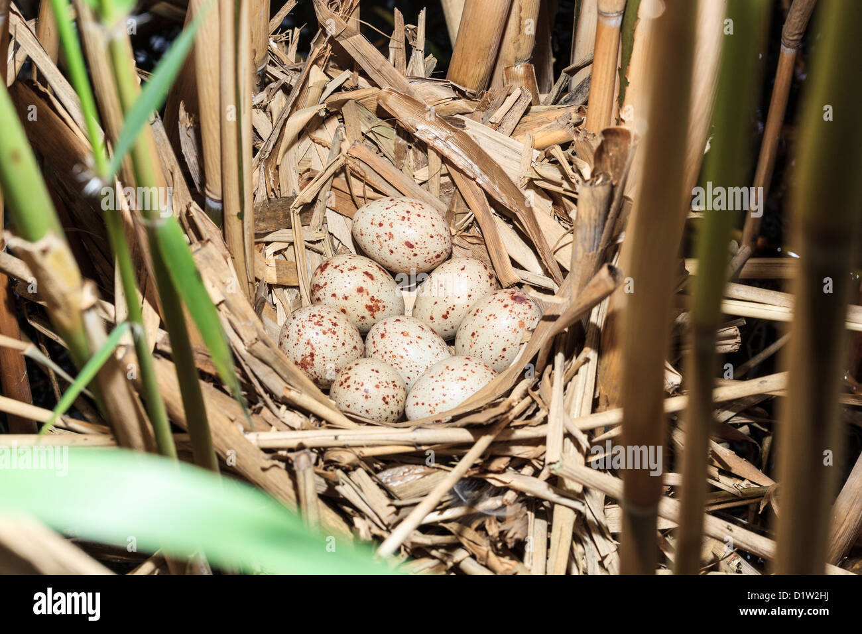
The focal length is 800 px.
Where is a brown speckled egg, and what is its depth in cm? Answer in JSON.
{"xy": [402, 234], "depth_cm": 33.8}
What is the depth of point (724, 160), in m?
0.115
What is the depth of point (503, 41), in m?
0.335
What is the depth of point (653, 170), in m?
0.117
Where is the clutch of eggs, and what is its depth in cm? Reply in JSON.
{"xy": [396, 336], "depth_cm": 32.4}
